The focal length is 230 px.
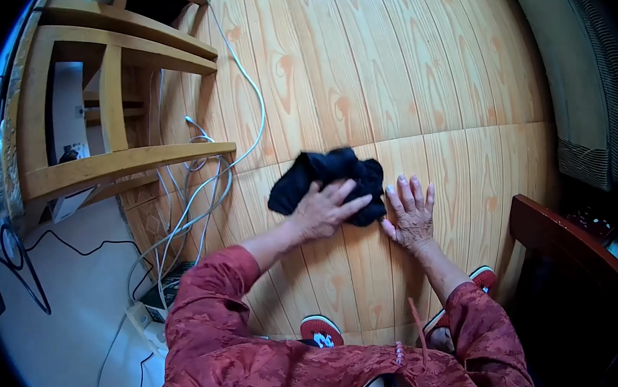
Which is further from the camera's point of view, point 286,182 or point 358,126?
point 286,182

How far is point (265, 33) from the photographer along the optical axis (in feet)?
1.273

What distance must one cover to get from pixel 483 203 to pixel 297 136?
17.60 inches

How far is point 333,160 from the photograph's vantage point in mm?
396

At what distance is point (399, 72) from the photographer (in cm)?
37.0

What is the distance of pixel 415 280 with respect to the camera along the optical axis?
47.8cm

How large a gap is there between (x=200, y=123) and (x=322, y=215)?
1.164ft

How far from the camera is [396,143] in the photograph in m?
0.410

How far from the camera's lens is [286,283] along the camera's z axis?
53.7cm

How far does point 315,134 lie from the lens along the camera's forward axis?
43.2 centimetres

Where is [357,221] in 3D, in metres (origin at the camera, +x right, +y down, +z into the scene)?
(0.096, 0.055, 0.432)

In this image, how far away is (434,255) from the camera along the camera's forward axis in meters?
0.378

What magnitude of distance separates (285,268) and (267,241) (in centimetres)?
17.0

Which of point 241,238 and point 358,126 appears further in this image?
point 241,238

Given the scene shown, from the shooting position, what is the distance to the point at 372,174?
0.414 m

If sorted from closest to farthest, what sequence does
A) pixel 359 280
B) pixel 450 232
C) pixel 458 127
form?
1. pixel 458 127
2. pixel 450 232
3. pixel 359 280

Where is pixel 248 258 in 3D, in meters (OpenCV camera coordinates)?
(-0.100, 0.107, 0.349)

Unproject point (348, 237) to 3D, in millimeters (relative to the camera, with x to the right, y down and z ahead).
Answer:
(86, 95, 477)

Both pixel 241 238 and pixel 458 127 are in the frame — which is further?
pixel 241 238

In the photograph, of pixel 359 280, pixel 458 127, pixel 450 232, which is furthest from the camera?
pixel 359 280

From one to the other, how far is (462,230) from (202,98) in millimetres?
679

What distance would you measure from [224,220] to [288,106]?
306mm

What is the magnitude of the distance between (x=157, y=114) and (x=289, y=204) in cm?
43.3
